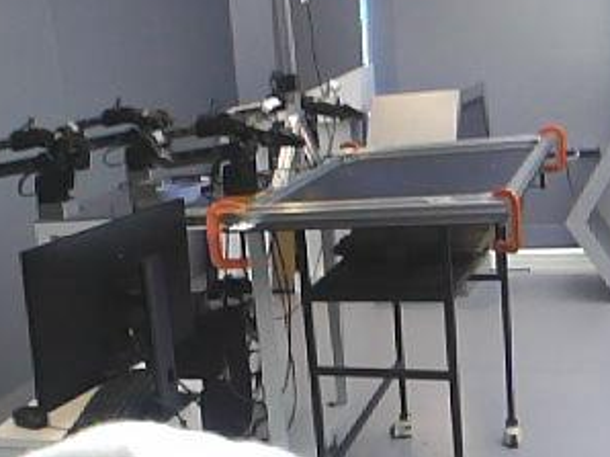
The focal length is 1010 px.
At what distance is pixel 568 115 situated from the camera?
4124 mm

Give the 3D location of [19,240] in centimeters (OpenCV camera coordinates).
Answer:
(-101.5, 4.1, 351.8)

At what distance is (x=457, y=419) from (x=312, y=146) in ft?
2.620

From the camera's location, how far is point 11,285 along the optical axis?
347.8 centimetres

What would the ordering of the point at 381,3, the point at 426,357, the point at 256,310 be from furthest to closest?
1. the point at 381,3
2. the point at 426,357
3. the point at 256,310

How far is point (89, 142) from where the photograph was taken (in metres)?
2.821

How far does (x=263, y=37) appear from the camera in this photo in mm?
4798

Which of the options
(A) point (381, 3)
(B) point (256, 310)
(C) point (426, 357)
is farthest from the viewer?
(A) point (381, 3)

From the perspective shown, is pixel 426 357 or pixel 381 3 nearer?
pixel 426 357

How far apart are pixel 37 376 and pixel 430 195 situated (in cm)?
88.2

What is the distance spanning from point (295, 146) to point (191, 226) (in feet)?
1.056

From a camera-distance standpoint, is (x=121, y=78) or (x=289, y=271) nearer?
(x=289, y=271)

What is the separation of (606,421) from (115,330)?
1759 millimetres

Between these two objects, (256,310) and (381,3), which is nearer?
(256,310)

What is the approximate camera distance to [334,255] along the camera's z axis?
2.620m

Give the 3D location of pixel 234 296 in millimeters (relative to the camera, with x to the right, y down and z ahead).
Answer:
(-185, 179, 2669)

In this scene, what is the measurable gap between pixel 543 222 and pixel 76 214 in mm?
2018

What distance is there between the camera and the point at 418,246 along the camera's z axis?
2.399 m

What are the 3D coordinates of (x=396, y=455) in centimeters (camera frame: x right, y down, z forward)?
(28.6, 72.1, 324.0)

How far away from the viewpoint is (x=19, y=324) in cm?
352.6

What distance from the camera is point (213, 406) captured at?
2.701 meters

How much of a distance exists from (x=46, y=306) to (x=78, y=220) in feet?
2.167

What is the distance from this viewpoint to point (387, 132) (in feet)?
12.350
